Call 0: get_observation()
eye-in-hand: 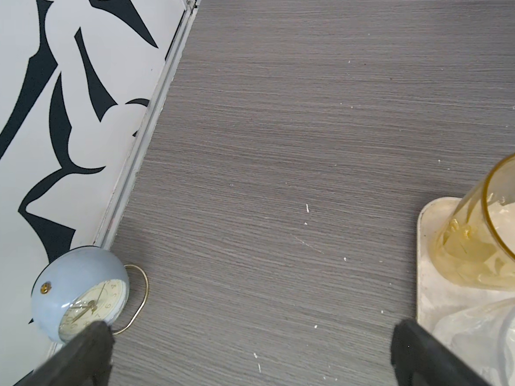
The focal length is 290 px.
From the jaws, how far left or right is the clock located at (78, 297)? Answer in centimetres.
15.6 centimetres left

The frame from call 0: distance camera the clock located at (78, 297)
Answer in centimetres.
Approximately 27.1 centimetres

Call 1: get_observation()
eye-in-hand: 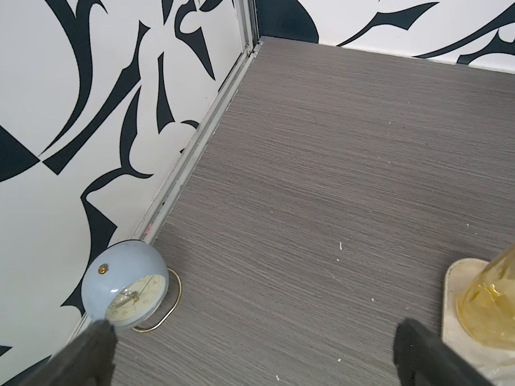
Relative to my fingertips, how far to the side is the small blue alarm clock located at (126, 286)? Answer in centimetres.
12.1 centimetres left

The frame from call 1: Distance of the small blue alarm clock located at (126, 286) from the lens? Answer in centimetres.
Approximately 29.5 centimetres

